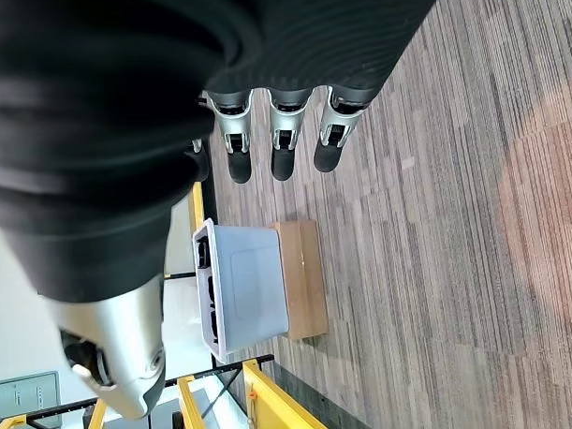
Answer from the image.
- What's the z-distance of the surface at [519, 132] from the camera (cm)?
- 57 centimeters
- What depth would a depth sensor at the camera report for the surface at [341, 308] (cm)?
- 102 centimeters
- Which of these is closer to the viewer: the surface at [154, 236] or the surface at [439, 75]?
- the surface at [154, 236]
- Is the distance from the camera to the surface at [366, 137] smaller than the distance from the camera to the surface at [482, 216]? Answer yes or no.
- no
